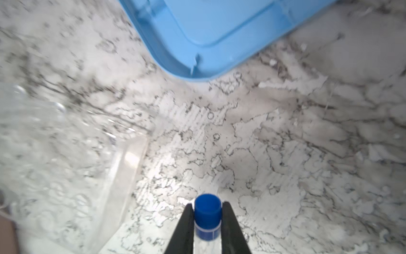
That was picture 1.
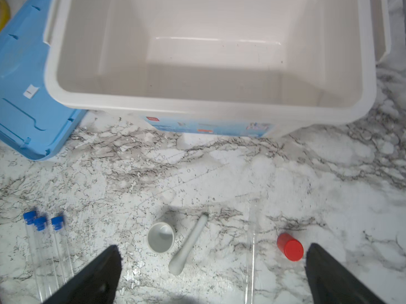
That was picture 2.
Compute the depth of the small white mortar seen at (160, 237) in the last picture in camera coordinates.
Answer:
The small white mortar seen at (160, 237) in the last picture sits 12.7 in from the camera.
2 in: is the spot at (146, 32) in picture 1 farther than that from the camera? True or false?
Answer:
True
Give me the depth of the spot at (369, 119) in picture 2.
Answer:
Judging by eye, the spot at (369, 119) in picture 2 is 13.0 in from the camera.
